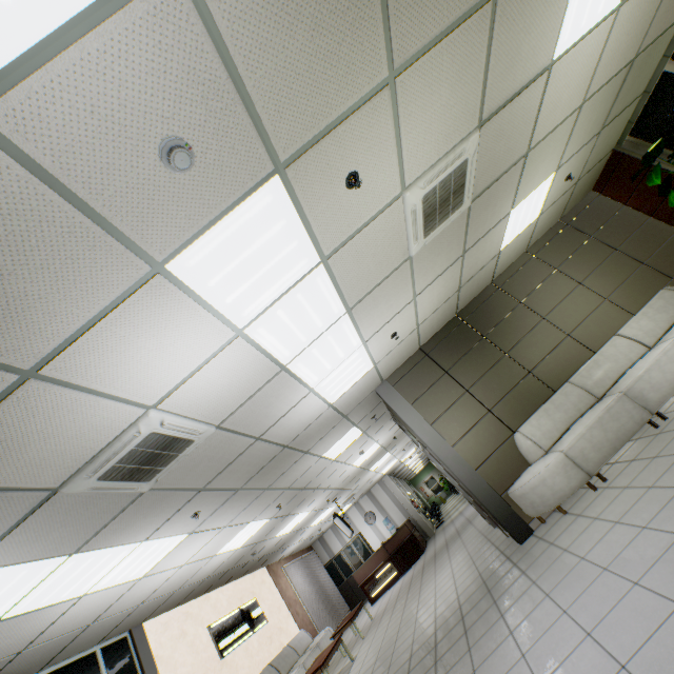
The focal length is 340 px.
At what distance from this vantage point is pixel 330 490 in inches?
410

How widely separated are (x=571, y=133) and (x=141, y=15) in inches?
213

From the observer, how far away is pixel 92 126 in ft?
4.90

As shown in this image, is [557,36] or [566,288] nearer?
[557,36]

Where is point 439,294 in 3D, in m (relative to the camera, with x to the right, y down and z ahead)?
(1.67, -0.69, 5.47)

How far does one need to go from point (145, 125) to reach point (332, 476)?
9151 millimetres

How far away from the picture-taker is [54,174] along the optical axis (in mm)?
1516

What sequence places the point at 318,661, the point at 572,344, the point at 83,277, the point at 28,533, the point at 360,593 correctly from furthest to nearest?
the point at 360,593, the point at 318,661, the point at 572,344, the point at 28,533, the point at 83,277

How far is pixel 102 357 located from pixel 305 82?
2.17m

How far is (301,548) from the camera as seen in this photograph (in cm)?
1500

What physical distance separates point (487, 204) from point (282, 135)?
3355mm

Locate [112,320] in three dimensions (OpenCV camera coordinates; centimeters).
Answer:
(-144, -10, 215)

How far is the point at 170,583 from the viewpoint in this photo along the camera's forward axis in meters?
6.44

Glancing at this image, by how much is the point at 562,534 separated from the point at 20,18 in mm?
6057

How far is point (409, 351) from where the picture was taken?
6.39 m

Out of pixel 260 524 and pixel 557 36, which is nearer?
pixel 557 36

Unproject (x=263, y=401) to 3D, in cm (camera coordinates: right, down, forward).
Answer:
(-89, 79, 411)

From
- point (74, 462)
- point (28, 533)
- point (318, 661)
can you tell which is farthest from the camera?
point (318, 661)

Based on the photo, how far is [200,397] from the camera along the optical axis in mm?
3258

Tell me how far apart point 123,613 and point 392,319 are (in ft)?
22.5

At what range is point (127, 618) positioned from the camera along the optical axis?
620 cm

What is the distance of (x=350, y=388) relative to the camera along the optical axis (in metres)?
5.72
